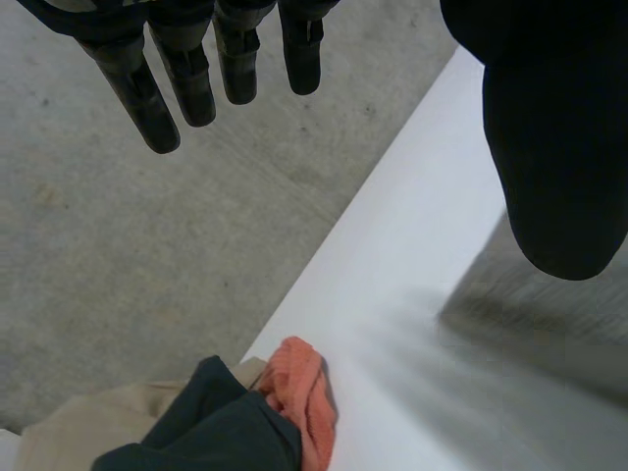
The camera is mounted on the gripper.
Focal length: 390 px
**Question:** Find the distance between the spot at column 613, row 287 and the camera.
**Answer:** Approx. 8.3 in

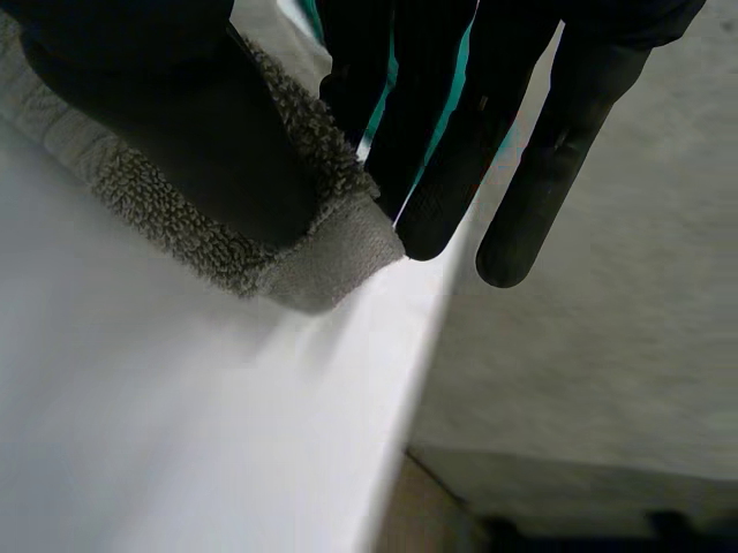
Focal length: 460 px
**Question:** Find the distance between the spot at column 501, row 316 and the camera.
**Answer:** Approx. 35.2 in

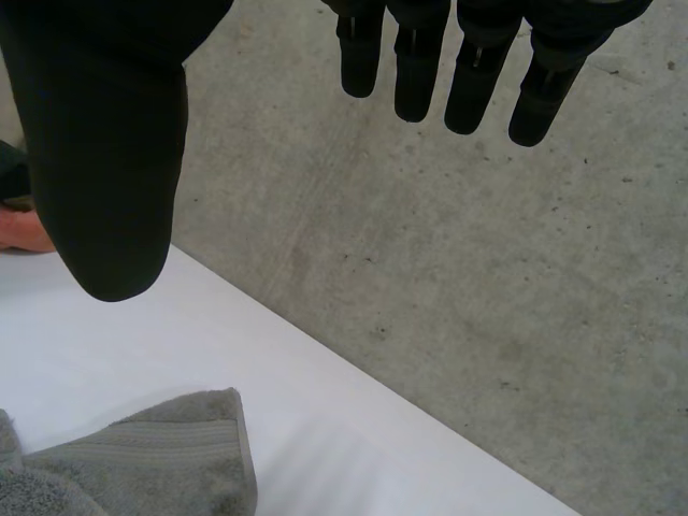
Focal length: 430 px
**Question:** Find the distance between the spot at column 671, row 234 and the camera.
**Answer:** Approx. 22.1 in

